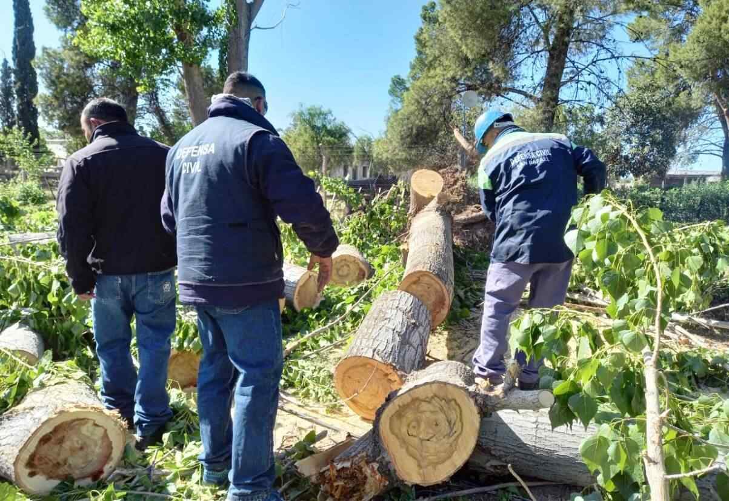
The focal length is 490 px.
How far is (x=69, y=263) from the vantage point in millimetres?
2543

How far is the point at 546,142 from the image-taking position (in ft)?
10.2

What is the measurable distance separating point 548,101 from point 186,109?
20906mm

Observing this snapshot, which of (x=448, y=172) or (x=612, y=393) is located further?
(x=448, y=172)

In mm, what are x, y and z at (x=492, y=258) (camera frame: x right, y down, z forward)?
(844, 52, 3252)

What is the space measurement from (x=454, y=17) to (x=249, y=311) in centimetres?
1160

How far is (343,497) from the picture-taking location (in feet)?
7.09

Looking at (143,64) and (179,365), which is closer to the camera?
(179,365)

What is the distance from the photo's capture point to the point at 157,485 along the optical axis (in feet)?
7.65

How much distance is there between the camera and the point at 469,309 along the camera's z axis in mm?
5430

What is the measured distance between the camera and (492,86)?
12.7m

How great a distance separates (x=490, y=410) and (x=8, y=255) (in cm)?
365

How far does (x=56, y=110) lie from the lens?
22781mm

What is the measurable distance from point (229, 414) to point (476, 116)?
13630mm

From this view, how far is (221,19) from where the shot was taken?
1134cm

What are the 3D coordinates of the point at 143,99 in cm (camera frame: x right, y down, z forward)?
(-1134, -777, 2528)

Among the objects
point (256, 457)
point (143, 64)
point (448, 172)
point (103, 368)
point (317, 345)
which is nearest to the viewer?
point (256, 457)

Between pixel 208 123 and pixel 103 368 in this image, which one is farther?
pixel 103 368

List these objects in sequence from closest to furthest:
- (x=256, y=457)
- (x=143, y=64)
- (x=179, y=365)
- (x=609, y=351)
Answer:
(x=609, y=351) < (x=256, y=457) < (x=179, y=365) < (x=143, y=64)

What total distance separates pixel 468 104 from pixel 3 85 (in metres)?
31.5

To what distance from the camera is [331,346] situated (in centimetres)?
412

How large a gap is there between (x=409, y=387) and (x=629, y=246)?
3.84ft

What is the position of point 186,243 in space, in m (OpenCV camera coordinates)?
(-0.74, -0.03, 2.07)
